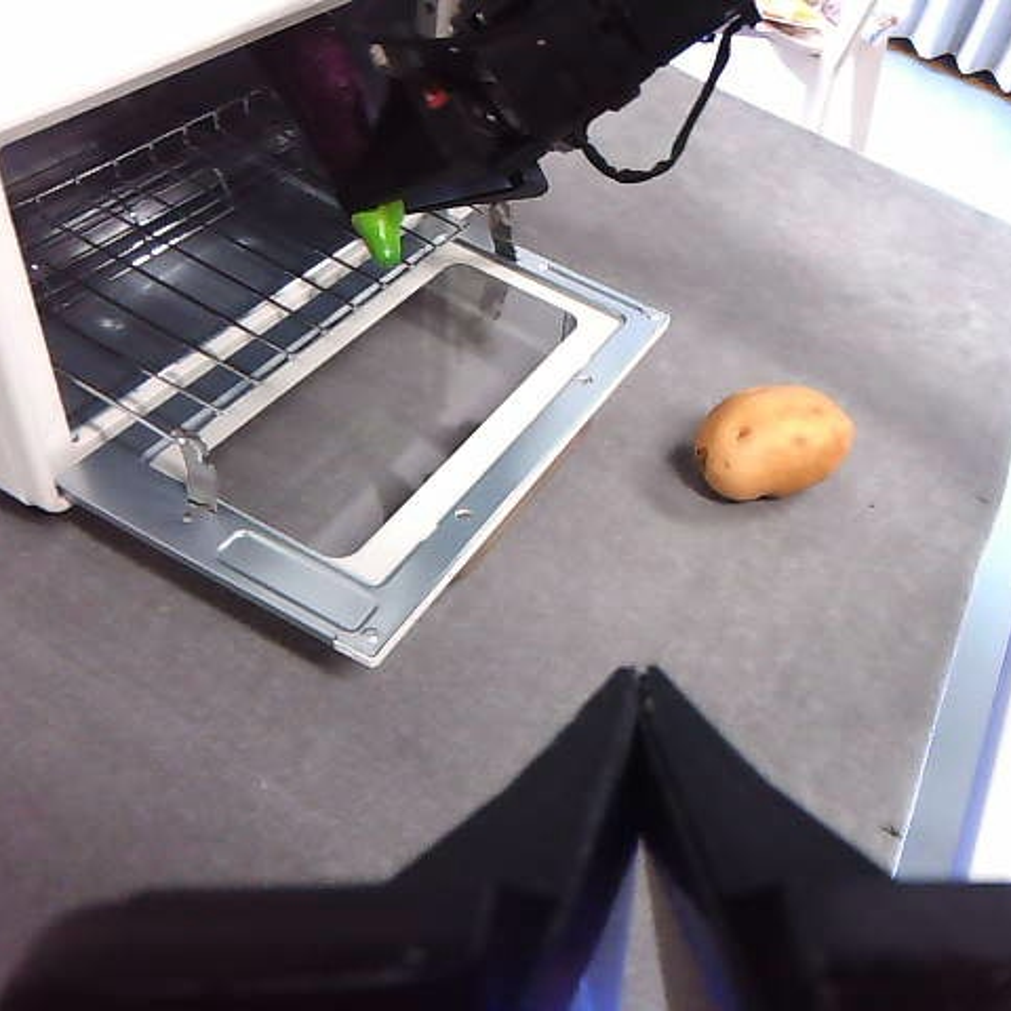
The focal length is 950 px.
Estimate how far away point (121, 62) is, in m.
0.330
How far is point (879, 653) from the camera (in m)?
0.500
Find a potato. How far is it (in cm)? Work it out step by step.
Pixel: (774, 441)
Endpoints: (695, 449), (854, 432)
Span in pixels = √((854 − 695)² + (449 − 432)²) = 160 px
Physical span ≈ 9.2 cm
Distance = focal length × physical span ÷ span in pixels = 950 × 9.2 ÷ 160 = 54.6 cm
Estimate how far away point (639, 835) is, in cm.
11.5
